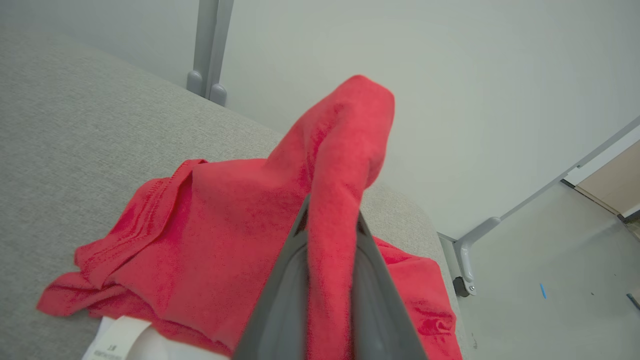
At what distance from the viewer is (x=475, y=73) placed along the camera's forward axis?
548 mm

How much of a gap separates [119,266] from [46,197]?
10.6 cm

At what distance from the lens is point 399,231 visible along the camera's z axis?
1.170 feet

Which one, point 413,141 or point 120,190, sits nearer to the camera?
point 120,190

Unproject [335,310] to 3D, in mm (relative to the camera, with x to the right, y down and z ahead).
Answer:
(4, 34, 63)

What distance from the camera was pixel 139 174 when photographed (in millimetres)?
231

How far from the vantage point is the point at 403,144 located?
681mm

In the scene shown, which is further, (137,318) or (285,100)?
(285,100)

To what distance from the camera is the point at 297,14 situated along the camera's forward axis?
1.729 feet

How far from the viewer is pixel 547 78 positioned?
532mm

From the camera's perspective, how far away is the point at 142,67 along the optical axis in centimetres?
66.0

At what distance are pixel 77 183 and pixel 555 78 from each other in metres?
0.836

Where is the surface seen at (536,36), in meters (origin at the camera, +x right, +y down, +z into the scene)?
(0.448, -0.294, 0.488)

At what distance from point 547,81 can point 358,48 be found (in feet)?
1.421

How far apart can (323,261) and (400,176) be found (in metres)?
0.723

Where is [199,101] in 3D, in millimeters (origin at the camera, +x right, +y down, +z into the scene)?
(-184, -117, 372)

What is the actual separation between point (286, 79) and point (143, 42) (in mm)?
388

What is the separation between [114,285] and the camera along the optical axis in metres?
0.144

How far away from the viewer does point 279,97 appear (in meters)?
0.650

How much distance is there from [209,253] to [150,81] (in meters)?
0.334

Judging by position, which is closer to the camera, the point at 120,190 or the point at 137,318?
the point at 137,318

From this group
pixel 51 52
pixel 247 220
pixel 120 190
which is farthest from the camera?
pixel 51 52

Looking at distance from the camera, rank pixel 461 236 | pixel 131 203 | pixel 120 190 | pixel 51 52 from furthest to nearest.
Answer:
1. pixel 461 236
2. pixel 51 52
3. pixel 120 190
4. pixel 131 203
